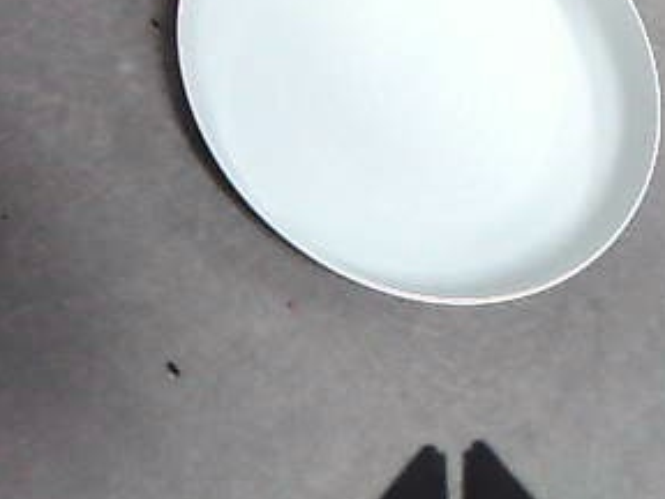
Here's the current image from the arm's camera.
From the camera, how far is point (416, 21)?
About 40.2cm
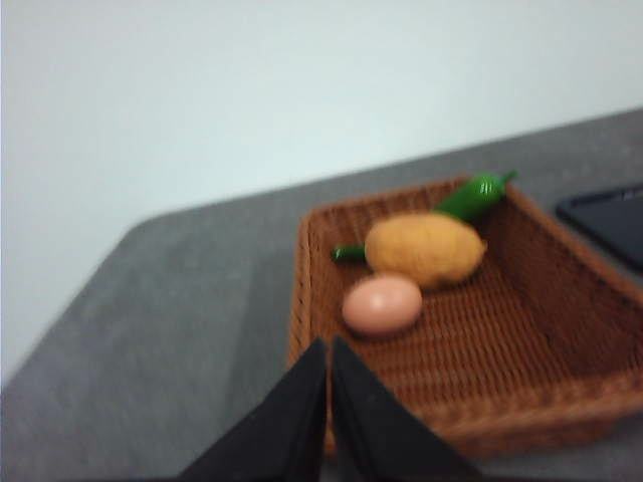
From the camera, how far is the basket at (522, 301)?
About 34.1cm
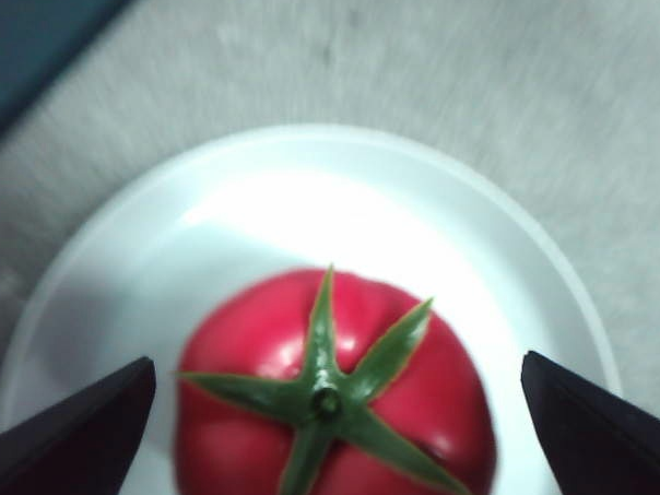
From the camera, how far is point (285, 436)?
About 10.2cm
